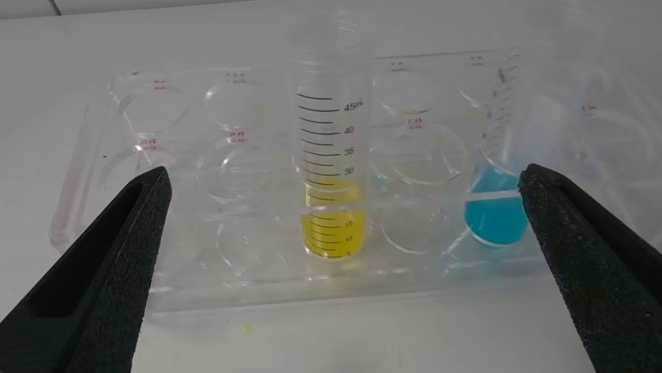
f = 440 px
* **camera-to-point (84,271) distance:** 81mm
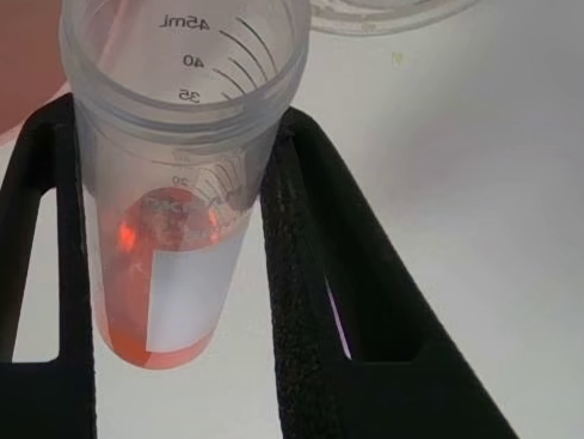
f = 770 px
* **camera-to-point (105,365) distance:** 319mm
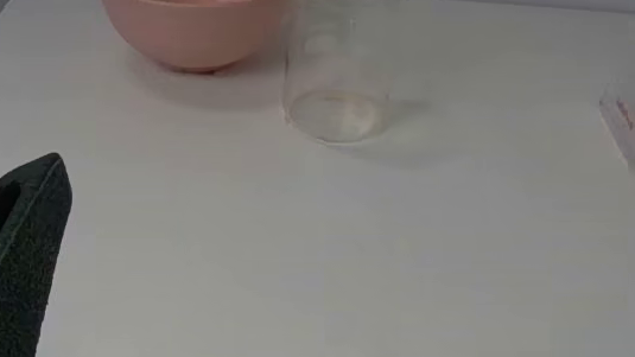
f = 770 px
* **camera-to-point (551,268) distance:** 440mm
